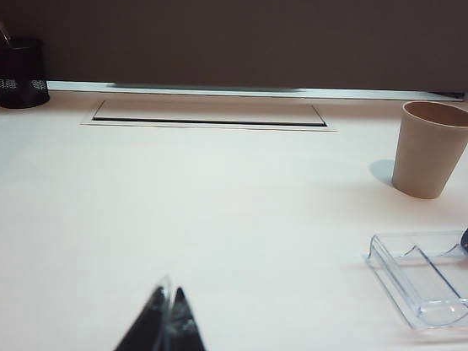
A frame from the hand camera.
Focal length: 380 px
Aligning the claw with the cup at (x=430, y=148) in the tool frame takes 0.236 m right and 0.110 m down.
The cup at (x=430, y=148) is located 0.383 m from the end effector's fingertips.
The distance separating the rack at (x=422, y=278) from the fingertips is 0.298 m.
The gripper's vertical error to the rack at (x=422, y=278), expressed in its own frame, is 0.166 m down.
